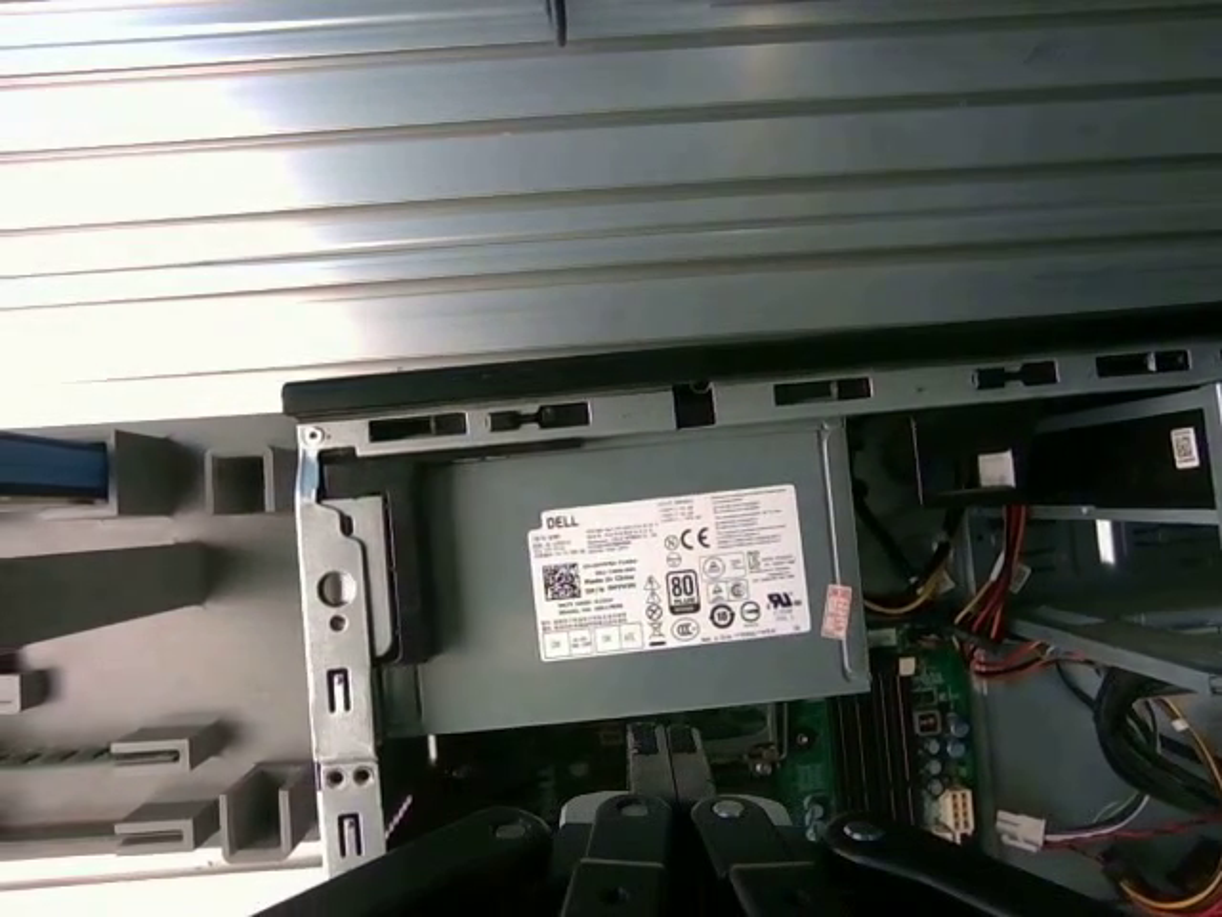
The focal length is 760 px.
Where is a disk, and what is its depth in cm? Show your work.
Position in the image: (48, 470)
Edge pixels: (53, 497), (56, 439)
Span in pixels = √((56 - 53)² + (497 - 439)²) = 58 px
True span ≈ 2.3 cm
Depth = focal length × true span / span in pixels = 760 × 2.3 / 58 = 30.1 cm
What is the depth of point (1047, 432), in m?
0.301
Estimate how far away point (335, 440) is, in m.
0.206
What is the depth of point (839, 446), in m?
0.217
